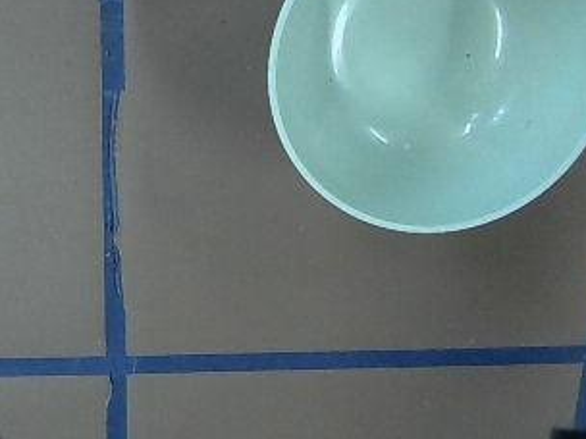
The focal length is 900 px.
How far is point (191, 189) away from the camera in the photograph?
41.0 cm

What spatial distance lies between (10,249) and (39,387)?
0.075 metres

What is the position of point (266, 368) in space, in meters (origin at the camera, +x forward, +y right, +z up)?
(0.453, -0.013, -0.073)

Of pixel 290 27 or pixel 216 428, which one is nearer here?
pixel 290 27

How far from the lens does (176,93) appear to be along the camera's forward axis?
0.391m

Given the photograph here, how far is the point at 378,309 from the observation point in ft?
1.474

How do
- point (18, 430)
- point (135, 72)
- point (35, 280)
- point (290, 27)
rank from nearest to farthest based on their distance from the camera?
point (290, 27)
point (135, 72)
point (35, 280)
point (18, 430)

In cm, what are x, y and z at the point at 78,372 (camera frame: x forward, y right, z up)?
(43.9, -10.5, -7.5)

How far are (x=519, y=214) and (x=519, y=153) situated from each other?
0.194 ft

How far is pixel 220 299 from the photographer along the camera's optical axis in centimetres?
43.4

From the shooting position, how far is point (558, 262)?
0.454m

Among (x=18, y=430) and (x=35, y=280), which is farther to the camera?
(x=18, y=430)

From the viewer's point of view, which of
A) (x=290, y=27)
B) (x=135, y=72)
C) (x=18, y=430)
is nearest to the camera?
(x=290, y=27)

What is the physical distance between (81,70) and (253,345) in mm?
160

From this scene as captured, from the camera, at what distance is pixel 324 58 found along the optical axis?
1.271 feet

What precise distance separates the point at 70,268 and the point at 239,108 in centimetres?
11.0

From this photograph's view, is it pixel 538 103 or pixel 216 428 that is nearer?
pixel 538 103

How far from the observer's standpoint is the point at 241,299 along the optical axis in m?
0.436

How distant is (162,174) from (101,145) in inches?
1.22

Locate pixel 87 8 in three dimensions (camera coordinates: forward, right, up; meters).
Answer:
(0.370, -0.087, 0.090)

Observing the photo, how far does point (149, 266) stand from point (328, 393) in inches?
4.50

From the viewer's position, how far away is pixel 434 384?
0.471 metres

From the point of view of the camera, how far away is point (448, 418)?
480 mm
